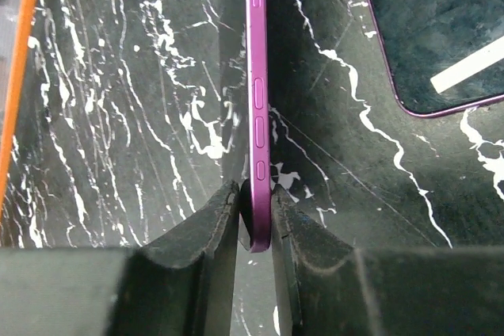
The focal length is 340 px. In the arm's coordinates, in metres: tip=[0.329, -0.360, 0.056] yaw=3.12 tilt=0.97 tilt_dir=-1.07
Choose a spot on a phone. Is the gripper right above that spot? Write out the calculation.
Phone: pixel (258, 114)
Where the gripper would land: (295, 178)
Offset right in the image ≈ 0.014 m (measured parallel to the ground, though from here the point appears left of the landing spot)
Offset up in the image ≈ 0.031 m
Image right, in the arm's axes = (cos(yaw), sin(yaw)) = (cos(3.12), sin(3.12)) = (-1.000, 0.022)
Image up, in the arm's axes = (-sin(yaw), cos(yaw)) = (-0.022, -1.000)
Move = offset right × image right + offset up × image up = 0.014 × (-1.000, 0.022) + 0.031 × (-0.022, -1.000) = (-0.015, -0.031) m
Goal = tip + move = (0.329, -0.360) + (-0.015, -0.031) = (0.314, -0.391) m
Distance to move = √((-0.015)² + (-0.031)²) = 0.034 m
Lined up (within 0.02 m)? 0.034 ≥ 0.02, so no
